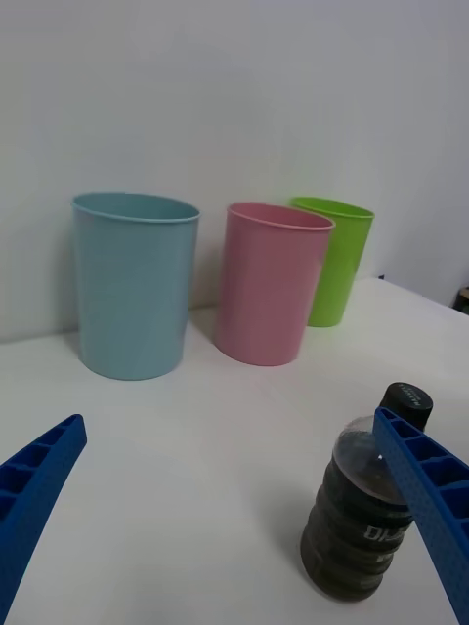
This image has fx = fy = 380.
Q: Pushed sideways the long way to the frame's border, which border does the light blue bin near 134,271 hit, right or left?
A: right
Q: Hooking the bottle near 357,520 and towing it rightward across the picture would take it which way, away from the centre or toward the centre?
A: away from the centre
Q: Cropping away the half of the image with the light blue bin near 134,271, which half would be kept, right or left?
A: right
